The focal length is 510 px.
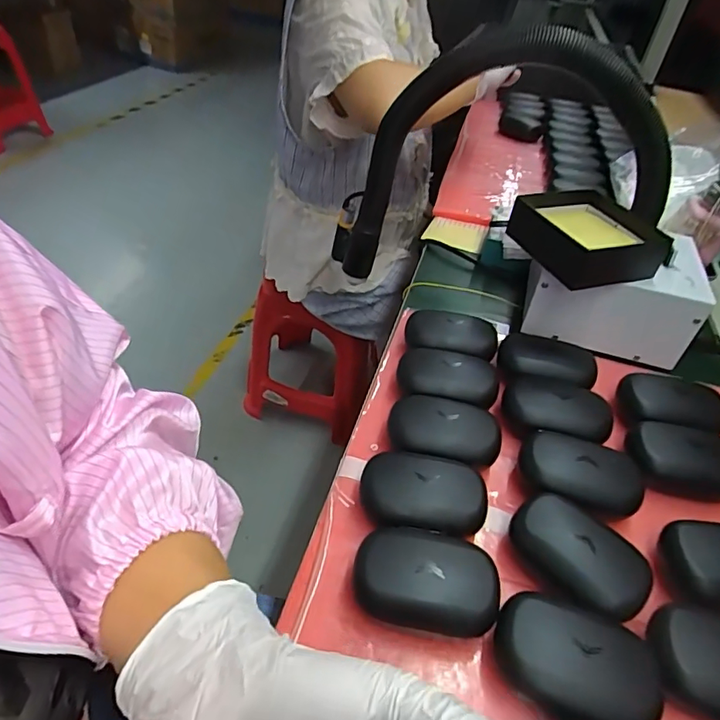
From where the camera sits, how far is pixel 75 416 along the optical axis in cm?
25.3

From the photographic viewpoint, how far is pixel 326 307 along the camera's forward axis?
40.90 inches

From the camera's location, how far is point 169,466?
0.857ft

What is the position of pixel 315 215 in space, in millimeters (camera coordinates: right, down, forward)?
(-80, -262, 917)

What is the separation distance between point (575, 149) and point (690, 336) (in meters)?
0.55

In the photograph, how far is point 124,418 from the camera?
0.28m

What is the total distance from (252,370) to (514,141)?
82.5cm

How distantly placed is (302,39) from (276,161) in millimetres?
236

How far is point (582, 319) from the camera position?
0.49m

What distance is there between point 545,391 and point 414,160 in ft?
2.37

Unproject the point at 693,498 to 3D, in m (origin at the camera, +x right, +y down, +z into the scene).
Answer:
(0.253, 0.105, 0.385)

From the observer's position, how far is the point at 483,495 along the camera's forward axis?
34.6cm

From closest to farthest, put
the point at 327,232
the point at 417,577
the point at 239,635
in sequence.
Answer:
the point at 239,635, the point at 417,577, the point at 327,232

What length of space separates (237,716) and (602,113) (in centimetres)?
116.9

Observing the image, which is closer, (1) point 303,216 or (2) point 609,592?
(2) point 609,592

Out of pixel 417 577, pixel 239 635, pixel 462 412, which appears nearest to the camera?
pixel 239 635

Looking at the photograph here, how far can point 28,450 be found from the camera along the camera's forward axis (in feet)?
0.66

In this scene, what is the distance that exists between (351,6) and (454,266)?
0.38 meters

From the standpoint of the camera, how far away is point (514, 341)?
47.5 cm

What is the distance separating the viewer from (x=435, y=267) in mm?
663

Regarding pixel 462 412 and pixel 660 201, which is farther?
pixel 660 201

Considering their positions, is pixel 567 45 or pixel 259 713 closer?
pixel 259 713

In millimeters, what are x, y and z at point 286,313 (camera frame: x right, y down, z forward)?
(-171, -108, 1177)
